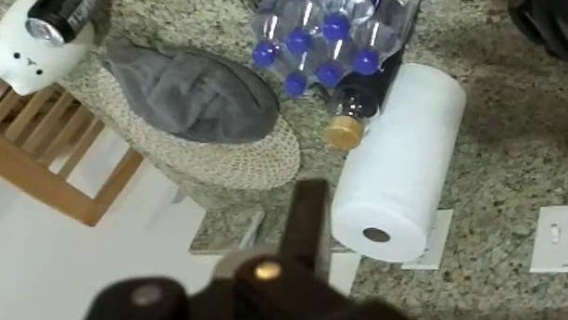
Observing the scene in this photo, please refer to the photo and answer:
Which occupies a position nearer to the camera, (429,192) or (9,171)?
(429,192)

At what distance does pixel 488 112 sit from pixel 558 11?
0.562 m

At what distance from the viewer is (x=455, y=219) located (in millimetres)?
1124

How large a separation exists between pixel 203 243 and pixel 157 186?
31.6cm

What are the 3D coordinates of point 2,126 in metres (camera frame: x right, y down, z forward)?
(-0.594, -0.074, 1.570)

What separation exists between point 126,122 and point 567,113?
0.803 metres

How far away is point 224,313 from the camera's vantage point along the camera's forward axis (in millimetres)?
115

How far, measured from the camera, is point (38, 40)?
1.015m

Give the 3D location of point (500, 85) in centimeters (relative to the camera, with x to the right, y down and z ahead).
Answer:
(35.1, -12.1, 106.3)

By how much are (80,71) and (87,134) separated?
1.473ft

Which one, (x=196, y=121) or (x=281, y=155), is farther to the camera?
(x=281, y=155)

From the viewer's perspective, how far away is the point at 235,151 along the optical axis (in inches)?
50.70

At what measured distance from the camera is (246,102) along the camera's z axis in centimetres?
105.9

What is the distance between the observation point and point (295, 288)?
0.366 ft

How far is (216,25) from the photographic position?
3.353 feet

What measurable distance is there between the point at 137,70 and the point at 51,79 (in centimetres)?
12.3

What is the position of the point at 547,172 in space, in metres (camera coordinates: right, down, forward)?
(0.429, 0.020, 1.062)

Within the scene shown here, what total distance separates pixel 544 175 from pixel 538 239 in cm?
12.3

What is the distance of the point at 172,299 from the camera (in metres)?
0.109

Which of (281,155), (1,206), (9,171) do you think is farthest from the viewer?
(1,206)

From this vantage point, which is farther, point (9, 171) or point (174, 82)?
point (9, 171)

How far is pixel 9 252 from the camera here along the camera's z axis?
203.8 centimetres

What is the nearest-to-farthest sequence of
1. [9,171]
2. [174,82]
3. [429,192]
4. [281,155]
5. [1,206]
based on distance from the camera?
[429,192] → [174,82] → [281,155] → [9,171] → [1,206]
